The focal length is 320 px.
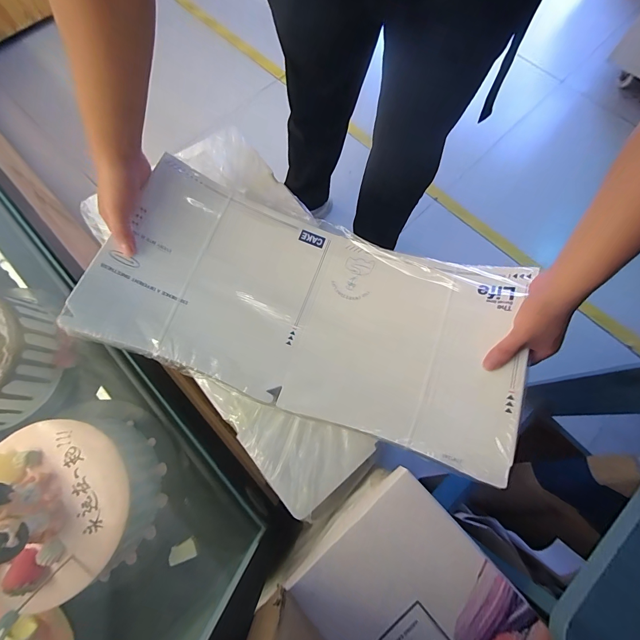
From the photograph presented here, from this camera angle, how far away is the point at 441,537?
287 millimetres

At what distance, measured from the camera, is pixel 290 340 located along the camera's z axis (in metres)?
0.43

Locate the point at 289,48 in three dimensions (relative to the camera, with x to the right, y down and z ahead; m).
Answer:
(-0.051, -0.461, 0.544)

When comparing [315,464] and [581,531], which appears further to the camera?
[581,531]

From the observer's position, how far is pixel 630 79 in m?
1.16

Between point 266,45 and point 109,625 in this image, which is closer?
point 109,625

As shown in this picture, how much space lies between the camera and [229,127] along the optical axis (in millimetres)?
1438

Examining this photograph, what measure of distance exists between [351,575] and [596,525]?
1.570ft

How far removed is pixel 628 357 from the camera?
880 millimetres

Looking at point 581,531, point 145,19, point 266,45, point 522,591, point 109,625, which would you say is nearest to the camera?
point 522,591

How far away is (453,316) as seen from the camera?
16.57 inches

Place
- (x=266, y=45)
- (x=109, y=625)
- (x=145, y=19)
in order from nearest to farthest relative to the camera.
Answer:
(x=145, y=19), (x=109, y=625), (x=266, y=45)

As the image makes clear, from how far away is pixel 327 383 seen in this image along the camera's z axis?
41.9cm

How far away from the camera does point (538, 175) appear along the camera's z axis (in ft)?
4.28

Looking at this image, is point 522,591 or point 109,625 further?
point 109,625

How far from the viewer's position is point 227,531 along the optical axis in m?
0.42

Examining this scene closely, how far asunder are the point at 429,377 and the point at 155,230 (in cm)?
40.1

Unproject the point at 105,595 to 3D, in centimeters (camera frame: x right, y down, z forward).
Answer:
(-26.5, 34.0, 39.6)

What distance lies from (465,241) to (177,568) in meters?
1.06

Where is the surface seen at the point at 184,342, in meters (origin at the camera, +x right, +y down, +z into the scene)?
(-0.170, 0.029, 0.405)

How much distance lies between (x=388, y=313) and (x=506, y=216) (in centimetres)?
123.5

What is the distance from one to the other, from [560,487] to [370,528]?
50.1 centimetres

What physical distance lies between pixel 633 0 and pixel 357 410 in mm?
2248
